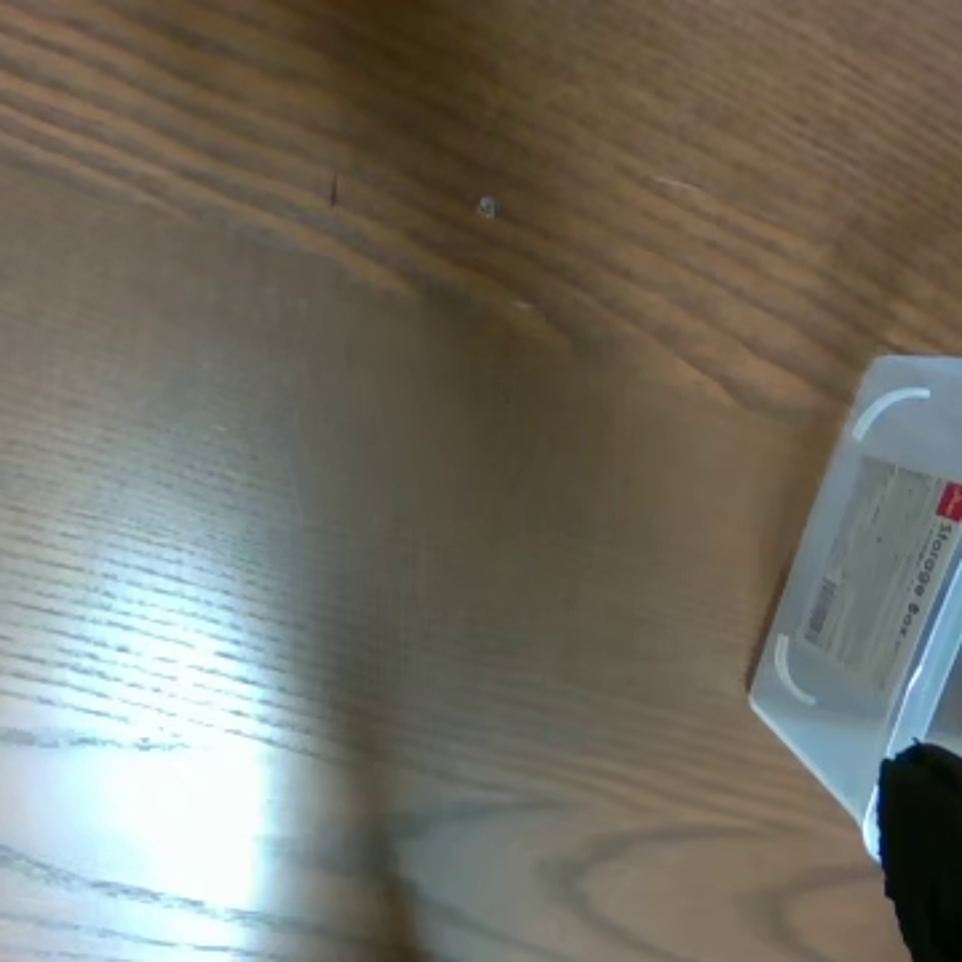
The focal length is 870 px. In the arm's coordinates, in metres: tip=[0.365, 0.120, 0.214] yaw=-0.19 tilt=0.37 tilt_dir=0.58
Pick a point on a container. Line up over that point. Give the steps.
Container: pixel (888, 589)
Going straight down, the gripper lands at: (295, 453)
Error right in the image ~ 0.202 m
Error up in the image ~ -0.046 m
Image right, in the arm's axes = (cos(yaw), sin(yaw)) = (cos(-0.19), sin(-0.19)) = (0.982, -0.189)
Image up, in the arm's axes = (-sin(yaw), cos(yaw)) = (0.189, 0.982)
Move = error right * image right + error up * image up = 0.202 * (0.982, -0.189) + (-0.046) * (0.189, 0.982) = (0.190, -0.083) m
Target = tip + move = (0.365, 0.120) + (0.190, -0.083) = (0.555, 0.037) m
Distance to move = sqrt(0.190**2 + (-0.083)**2) = 0.207 m
Lined up to begin with (within 0.02 m)? 0.207 >= 0.02, so no
